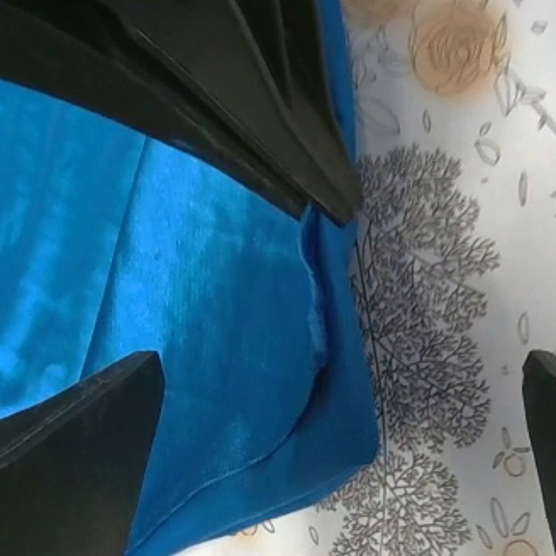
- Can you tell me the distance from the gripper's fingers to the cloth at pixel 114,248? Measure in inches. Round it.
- Something like 6 inches.
